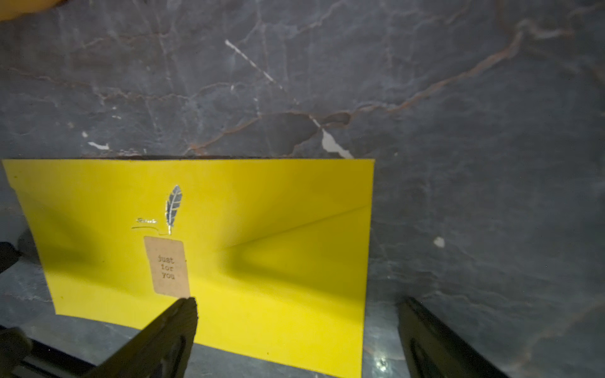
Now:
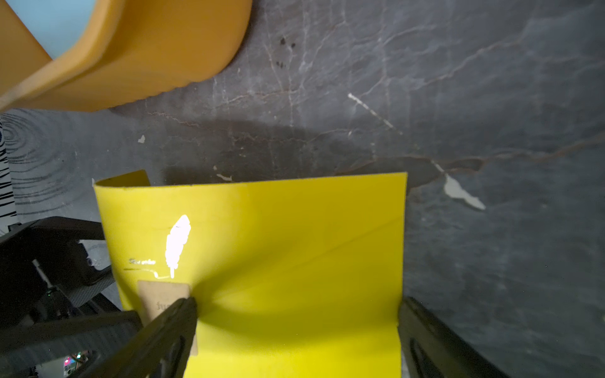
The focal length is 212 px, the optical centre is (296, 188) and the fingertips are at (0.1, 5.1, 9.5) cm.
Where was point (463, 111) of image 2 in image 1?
[332, 63]
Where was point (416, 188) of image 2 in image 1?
[298, 145]
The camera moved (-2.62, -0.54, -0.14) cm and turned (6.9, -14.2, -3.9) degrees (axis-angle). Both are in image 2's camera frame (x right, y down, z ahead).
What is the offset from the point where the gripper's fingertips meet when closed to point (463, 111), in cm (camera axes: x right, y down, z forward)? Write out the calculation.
In image 1: (332, 63)
Lens distortion: small
With the camera's turn undone = (332, 63) rotated by (-6.9, 14.2, 3.9) degrees = (393, 92)
Parallax in x = 393 - 463 = -70 px
Pixels from centre = 393 - 296 = 97 px
Depth = (focal length · move right - pixels from centre · move ahead) / parallax = (212 · (-2.62) - 97 · (-0.14)) / (-70) = (-555.44 - (-13.58)) / (-70) = -541.86 / (-70) = 7.7 cm
Right of the camera ≈ 6.1 cm
Down from the camera ≈ -2.6 cm
Offset = (right, down, depth) - fingertips = (6.1, -2.6, 7.7) - (0.1, 5.1, 9.5) = (6.0, -7.7, -1.8) cm
Would closing now pinch that exact spot? no
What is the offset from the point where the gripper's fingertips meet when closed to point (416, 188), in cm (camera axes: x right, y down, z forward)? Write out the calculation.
In image 1: (298, 145)
Lens distortion: small
With the camera's turn undone = (298, 145) rotated by (-6.9, 14.2, 3.9) degrees = (353, 172)
Parallax in x = 353 - 416 = -63 px
Pixels from centre = 353 - 296 = 57 px
Depth = (focal length · move right - pixels from centre · move ahead) / parallax = (212 · (-2.62) - 57 · (-0.14)) / (-63) = (-555.44 - (-7.98)) / (-63) = -547.46 / (-63) = 8.7 cm
Right of the camera = (x - centre x) · depth / focal length = (416 - 296) · 8.7 / 212 = 4.9 cm
Down from the camera = (y - centre y) · depth / focal length = (188 - 188) · 8.7 / 212 = 0.0 cm
Offset = (right, down, depth) - fingertips = (4.9, 0.0, 8.7) - (0.1, 5.1, 9.5) = (4.8, -5.1, -0.8) cm
Would closing now pinch that exact spot? no
